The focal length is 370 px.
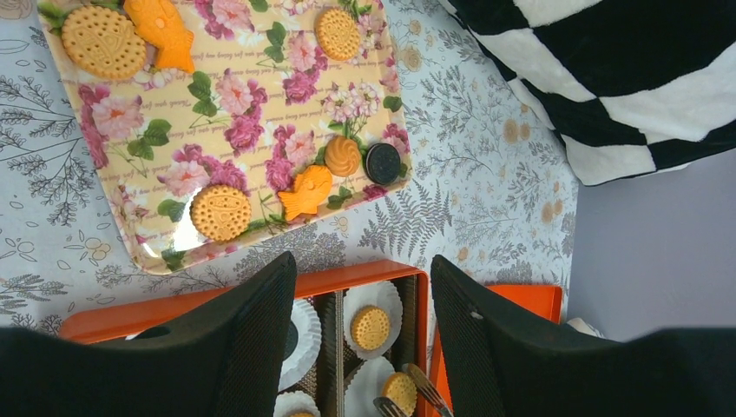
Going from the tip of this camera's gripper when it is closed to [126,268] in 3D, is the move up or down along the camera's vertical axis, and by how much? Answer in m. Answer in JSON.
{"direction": "down", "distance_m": 0.025}

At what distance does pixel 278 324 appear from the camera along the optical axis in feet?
0.39

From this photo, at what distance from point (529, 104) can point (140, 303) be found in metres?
0.59

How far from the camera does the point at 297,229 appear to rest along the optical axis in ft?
1.23

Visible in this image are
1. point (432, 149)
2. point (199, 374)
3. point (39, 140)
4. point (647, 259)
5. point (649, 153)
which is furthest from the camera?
point (647, 259)

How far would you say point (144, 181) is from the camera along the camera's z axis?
0.29 meters

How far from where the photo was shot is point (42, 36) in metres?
0.25

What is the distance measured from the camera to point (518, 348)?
0.212 feet

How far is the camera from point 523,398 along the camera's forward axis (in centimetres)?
6.3

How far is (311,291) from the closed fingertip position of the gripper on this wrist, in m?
0.20

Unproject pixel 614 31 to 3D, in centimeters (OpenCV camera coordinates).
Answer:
(24.2, -17.9, 36.5)

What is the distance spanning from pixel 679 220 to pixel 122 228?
2.759ft

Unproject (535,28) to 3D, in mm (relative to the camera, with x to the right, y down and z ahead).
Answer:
(171, -190, 381)

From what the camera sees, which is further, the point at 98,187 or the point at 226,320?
the point at 98,187

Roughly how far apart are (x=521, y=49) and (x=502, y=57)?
0.04 metres

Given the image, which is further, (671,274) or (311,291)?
(671,274)

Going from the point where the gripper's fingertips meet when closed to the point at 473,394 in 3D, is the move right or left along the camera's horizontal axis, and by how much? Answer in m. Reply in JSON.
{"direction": "right", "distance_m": 0.028}

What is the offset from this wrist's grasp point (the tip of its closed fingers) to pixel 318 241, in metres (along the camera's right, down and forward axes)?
(-0.052, 0.011, 0.243)

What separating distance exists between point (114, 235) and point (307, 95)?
20.6 centimetres

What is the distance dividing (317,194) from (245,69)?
0.420ft

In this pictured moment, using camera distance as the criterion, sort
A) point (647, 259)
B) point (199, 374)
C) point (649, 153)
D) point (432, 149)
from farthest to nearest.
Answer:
point (647, 259) → point (649, 153) → point (432, 149) → point (199, 374)

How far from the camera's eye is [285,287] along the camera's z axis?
5.16 inches

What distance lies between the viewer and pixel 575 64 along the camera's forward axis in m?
0.42

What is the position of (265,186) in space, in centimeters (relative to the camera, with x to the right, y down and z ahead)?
(-9.8, -2.4, 34.8)

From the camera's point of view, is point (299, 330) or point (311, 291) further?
point (299, 330)

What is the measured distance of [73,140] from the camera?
26.4 centimetres

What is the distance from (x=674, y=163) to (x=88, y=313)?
78.3cm
